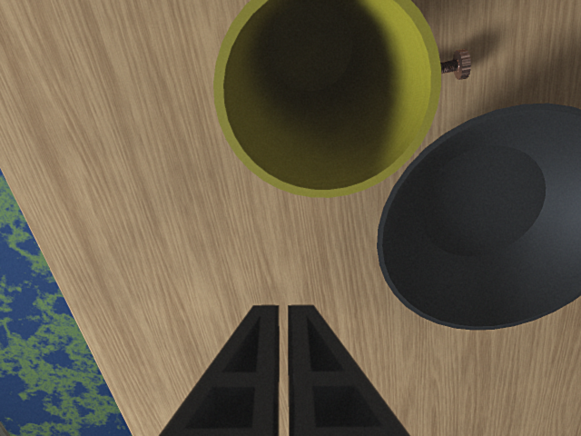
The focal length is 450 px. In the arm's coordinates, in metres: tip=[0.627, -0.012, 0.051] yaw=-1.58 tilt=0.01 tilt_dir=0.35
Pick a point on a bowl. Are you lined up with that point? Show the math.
Bowl: pixel (488, 221)
Where the gripper would land: (283, 147)
Gap right in the picture ≈ 0.125 m
Gap up in the picture ≈ -0.074 m
Picture right, in the arm's axes = (cos(yaw), sin(yaw)) = (cos(-1.58), sin(-1.58)) = (-0.009, -1.000)
Picture up, in the arm's axes = (-sin(yaw), cos(yaw)) = (1.000, -0.009)
Move = gap right × picture right + gap up × picture up = 0.125 × (-0.009, -1.000) + (-0.074) × (1.000, -0.009) = (-0.075, -0.124) m
New position = tip + move = (0.627, -0.012) + (-0.075, -0.124) = (0.552, -0.136) m
Length of the move = √((-0.075)² + (-0.124)²) = 0.145 m
Lined up (within 0.02 m)? 0.145 ≥ 0.02, so no
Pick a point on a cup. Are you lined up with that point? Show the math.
Cup: pixel (327, 91)
Where the gripper would land: (283, 147)
Gap right in the picture ≈ 0.023 m
Gap up in the picture ≈ 0.005 m
Picture right, in the arm's axes = (cos(yaw), sin(yaw)) = (cos(-1.58), sin(-1.58)) = (-0.009, -1.000)
Picture up, in the arm's axes = (-sin(yaw), cos(yaw)) = (1.000, -0.009)
Move = gap right × picture right + gap up × picture up = 0.023 × (-0.009, -1.000) + 0.005 × (1.000, -0.009) = (0.005, -0.023) m
New position = tip + move = (0.627, -0.012) + (0.005, -0.023) = (0.632, -0.035) m
Length of the move = √(0.005² + (-0.023)²) = 0.024 m
Lined up (within 0.02 m)? 0.024 ≥ 0.02, so no
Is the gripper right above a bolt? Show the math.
Bolt: pixel (457, 64)
Where the gripper would land: (283, 147)
Gap right in the picture ≈ 0.087 m
Gap up in the picture ≈ 0.018 m
Picture right, in the arm's axes = (cos(yaw), sin(yaw)) = (cos(-1.58), sin(-1.58)) = (-0.009, -1.000)
Picture up, in the arm's axes = (-sin(yaw), cos(yaw)) = (1.000, -0.009)
Move = gap right × picture right + gap up × picture up = 0.087 × (-0.009, -1.000) + 0.018 × (1.000, -0.009) = (0.017, -0.087) m
New position = tip + move = (0.627, -0.012) + (0.017, -0.087) = (0.644, -0.099) m
Length of the move = √(0.017² + (-0.087)²) = 0.089 m
Lined up (within 0.02 m)? 0.089 ≥ 0.02, so no
